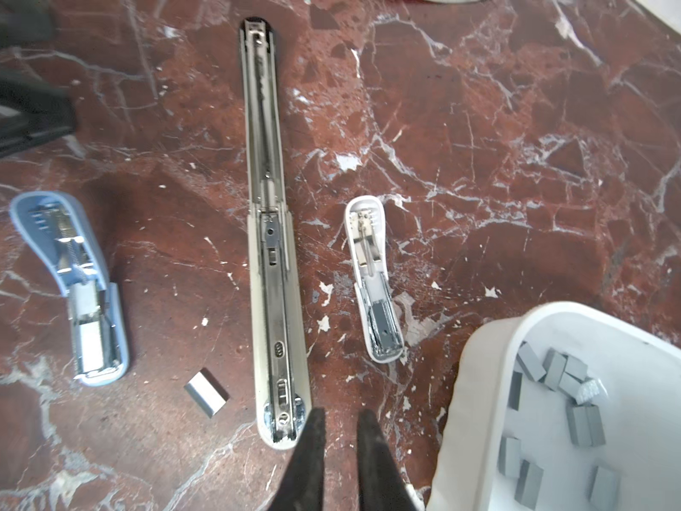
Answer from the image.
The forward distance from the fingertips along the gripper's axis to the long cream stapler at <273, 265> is 10 cm.
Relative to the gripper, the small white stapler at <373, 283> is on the right.
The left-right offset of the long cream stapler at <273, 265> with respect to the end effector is 4 cm left.
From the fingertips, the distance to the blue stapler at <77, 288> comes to 18 cm.
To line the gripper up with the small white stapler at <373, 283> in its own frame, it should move 3 cm right and 2 cm down.
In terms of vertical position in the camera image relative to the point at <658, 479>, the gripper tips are further up.
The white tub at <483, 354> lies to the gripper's right.
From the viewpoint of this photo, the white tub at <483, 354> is 19 cm away.
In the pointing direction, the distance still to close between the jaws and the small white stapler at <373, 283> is 12 cm.
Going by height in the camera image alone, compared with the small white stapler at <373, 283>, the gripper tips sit lower.
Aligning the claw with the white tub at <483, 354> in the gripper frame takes 10 cm right and 5 cm down.
